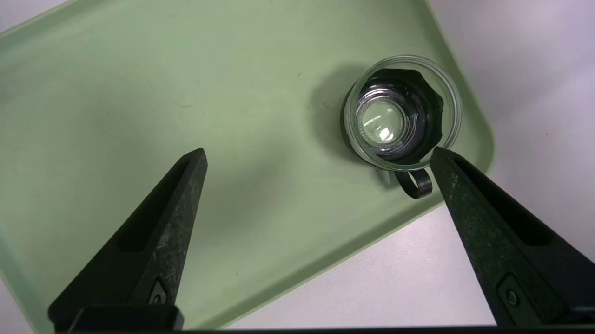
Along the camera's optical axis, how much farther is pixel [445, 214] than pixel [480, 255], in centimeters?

16.3 cm.

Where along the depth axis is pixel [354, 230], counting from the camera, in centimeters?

24.7 cm.

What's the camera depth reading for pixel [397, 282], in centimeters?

25.1 cm.

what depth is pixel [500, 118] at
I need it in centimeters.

25.6 cm.

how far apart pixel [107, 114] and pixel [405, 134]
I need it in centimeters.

23.7 cm.

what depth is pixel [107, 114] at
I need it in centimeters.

23.5 cm.

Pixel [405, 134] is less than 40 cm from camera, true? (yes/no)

Yes.

